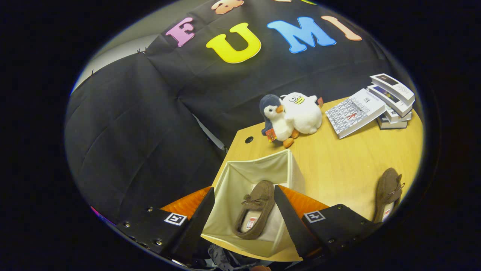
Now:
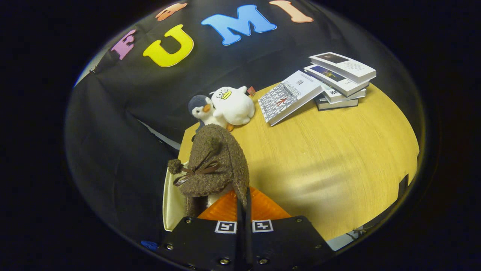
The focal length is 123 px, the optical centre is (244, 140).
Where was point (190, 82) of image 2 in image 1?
[255, 83]
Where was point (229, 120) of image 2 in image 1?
[298, 126]
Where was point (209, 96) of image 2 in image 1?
[281, 98]
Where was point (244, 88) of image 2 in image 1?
[314, 97]
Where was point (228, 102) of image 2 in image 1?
[301, 108]
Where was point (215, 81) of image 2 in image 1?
[281, 86]
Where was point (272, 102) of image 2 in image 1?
[341, 115]
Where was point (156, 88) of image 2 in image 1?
[217, 83]
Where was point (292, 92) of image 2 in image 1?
[361, 108]
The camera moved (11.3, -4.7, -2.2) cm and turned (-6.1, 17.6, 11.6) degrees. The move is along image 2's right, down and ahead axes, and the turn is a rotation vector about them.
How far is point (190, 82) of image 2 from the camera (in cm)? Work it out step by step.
Same point in image 1: (255, 83)
Lens distortion: too large to triangulate
Depth by eye ≈ 65.2 cm
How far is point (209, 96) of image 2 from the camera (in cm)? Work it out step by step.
Same point in image 1: (281, 98)
Lens distortion: too large to triangulate
Depth by eye ≈ 50.9 cm
